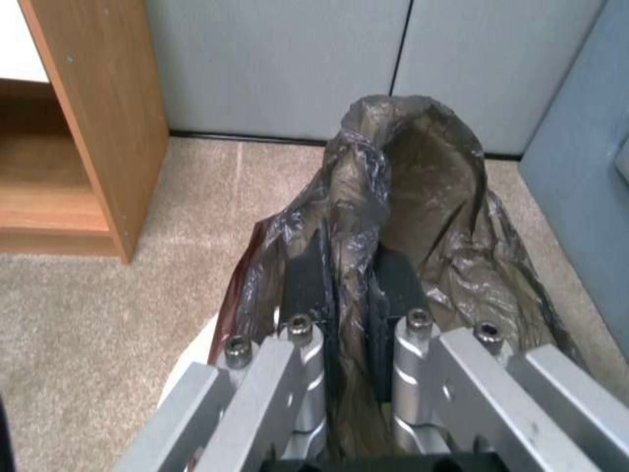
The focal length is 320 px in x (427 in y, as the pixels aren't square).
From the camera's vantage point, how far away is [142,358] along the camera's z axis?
531 mm

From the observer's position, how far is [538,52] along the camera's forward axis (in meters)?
0.754

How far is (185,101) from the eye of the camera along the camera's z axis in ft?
2.617

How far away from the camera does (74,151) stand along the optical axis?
2.240 ft

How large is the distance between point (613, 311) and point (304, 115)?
2.448 feet

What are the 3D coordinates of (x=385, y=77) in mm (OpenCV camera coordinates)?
(171, -292, 784)

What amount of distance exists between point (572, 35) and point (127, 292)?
3.384ft

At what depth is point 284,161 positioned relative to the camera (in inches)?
33.07

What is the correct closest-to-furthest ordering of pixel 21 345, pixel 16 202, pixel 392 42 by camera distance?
pixel 21 345 < pixel 16 202 < pixel 392 42

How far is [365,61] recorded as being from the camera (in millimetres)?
756

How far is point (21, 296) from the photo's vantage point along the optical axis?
1.876 feet

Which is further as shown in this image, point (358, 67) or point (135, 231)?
point (358, 67)

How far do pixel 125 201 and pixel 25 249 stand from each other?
20.6cm

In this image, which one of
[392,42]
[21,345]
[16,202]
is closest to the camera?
[21,345]

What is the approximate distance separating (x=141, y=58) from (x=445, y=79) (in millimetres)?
687

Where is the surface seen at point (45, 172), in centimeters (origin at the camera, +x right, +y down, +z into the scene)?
(-54.2, -9.8, 64.3)

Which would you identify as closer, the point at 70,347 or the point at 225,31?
the point at 70,347

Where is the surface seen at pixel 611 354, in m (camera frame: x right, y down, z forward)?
(0.582, 0.171, 0.632)

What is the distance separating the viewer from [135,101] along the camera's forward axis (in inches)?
25.12

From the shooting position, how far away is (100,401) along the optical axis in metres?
0.491

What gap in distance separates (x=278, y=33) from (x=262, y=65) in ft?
0.229

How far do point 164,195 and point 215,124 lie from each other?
202mm

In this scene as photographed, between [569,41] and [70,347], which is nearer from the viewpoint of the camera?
[70,347]
